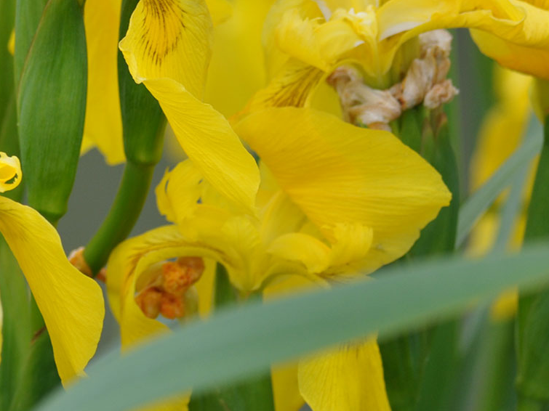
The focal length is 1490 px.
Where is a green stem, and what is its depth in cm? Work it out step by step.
Pixel: (120, 213)
Edge pixels: (91, 271), (146, 163)
Span in pixels = sqrt((146 - 91)^2 + (271 - 163)^2) = 121 px
Physical span ≈ 2.7 cm
Depth = focal length * physical span / span in pixels = 1490 * 2.7 / 121 = 33.2 cm
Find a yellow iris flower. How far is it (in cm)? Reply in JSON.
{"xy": [278, 252], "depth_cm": 32.1}
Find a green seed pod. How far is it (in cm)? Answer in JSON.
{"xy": [53, 101], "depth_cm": 31.3}
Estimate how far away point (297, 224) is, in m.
0.334
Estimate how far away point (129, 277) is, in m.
0.326
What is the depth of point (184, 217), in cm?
32.1
